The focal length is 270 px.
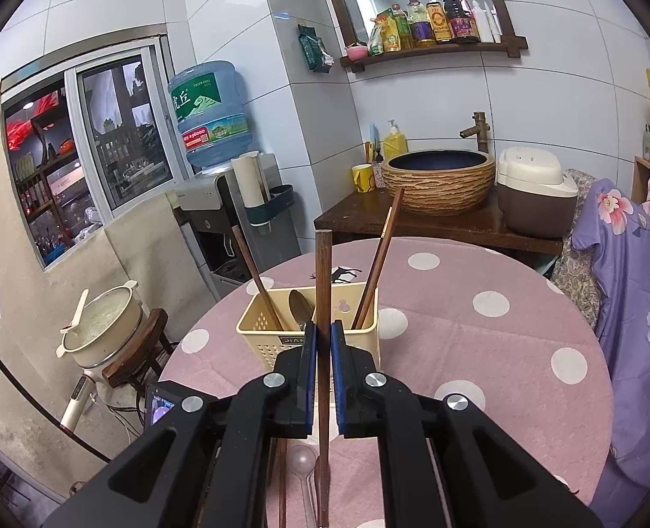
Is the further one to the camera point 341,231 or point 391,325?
point 341,231

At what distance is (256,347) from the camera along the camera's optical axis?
26.4 centimetres

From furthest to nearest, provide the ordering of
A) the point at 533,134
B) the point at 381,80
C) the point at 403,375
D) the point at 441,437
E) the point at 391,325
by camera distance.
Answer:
the point at 381,80, the point at 533,134, the point at 391,325, the point at 403,375, the point at 441,437

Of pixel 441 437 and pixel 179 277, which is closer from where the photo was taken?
pixel 441 437

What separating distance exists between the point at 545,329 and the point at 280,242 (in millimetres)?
912

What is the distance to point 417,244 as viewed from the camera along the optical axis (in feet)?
2.008

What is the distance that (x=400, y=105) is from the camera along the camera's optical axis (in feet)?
3.015

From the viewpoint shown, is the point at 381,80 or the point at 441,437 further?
the point at 381,80

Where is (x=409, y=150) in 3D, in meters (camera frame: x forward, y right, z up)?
(1.015, 0.360, 0.483)

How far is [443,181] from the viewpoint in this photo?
62.2 cm

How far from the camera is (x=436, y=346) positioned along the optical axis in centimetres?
35.7

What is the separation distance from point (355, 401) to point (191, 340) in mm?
521

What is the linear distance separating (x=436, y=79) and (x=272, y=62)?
0.617 meters

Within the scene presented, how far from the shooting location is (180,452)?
4.4cm

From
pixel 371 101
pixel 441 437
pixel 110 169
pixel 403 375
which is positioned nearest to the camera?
pixel 441 437

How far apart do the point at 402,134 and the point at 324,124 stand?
33.2 cm

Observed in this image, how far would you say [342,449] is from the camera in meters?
0.258

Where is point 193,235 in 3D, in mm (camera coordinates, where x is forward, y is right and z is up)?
(1040, -568, 124)

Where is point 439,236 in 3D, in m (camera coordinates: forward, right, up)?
(0.668, 0.310, 0.074)

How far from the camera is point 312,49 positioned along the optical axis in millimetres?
702

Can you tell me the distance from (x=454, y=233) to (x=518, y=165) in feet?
0.830

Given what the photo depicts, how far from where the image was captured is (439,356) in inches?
13.34

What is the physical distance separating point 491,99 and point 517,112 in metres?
0.112
